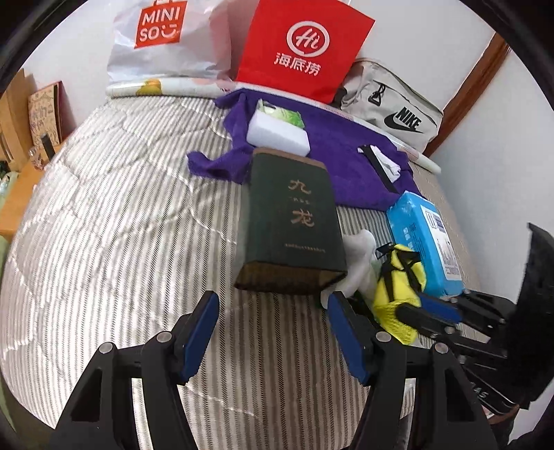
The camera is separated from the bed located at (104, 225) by 16.4 centimeters.
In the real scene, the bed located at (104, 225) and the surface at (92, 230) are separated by 1.5 centimeters, point to point.
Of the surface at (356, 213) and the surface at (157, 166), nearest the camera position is the surface at (157, 166).
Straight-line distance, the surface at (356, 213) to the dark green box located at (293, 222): 16.4 centimeters.
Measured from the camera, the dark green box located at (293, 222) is 15.3 centimeters away.
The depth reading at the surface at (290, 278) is 15.7 centimeters.
